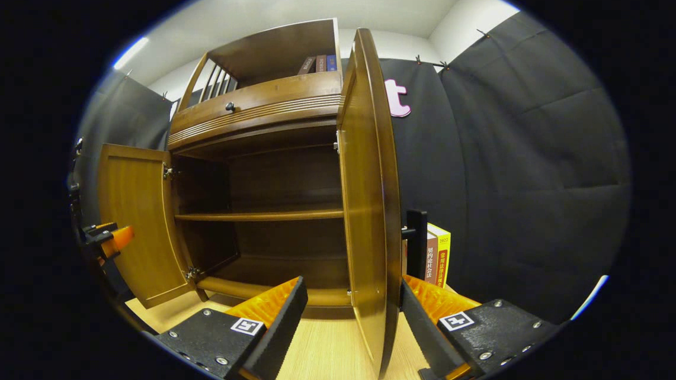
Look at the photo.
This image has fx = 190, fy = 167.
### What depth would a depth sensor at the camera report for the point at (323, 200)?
74.1 cm

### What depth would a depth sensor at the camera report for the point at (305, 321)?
44.9 cm

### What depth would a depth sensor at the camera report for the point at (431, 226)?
54.8 cm

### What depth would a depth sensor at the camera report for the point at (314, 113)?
39.0 cm

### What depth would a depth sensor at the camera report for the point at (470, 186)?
86.4 cm

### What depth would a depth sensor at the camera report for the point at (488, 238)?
72.6 cm

